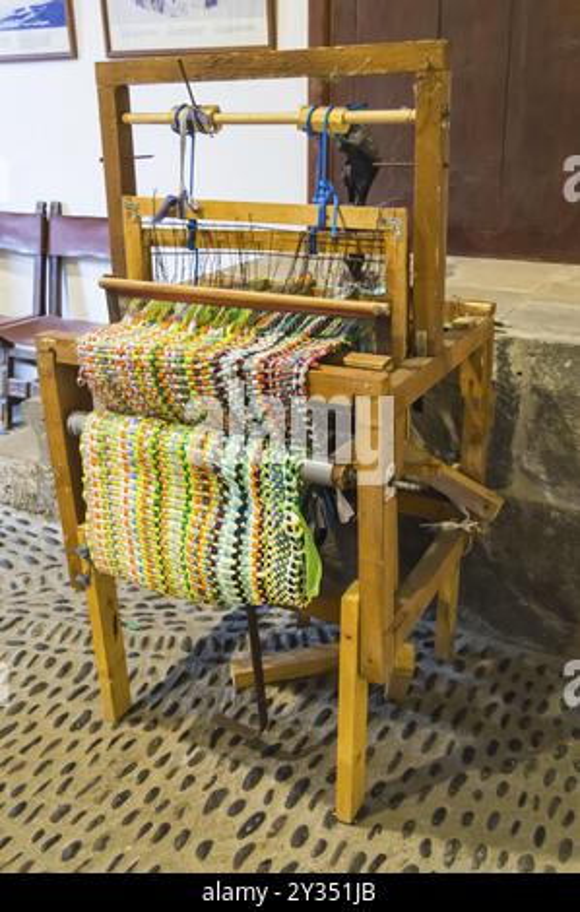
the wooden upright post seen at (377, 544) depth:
2.56 metres
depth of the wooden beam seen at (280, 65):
2.58 metres
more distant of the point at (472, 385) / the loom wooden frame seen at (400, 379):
the point at (472, 385)
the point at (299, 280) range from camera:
2.79 metres
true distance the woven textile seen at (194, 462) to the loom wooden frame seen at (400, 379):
0.44 metres
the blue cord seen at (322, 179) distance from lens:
2.59 metres
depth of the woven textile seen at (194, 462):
2.62 metres
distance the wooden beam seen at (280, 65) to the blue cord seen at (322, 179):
0.24 metres
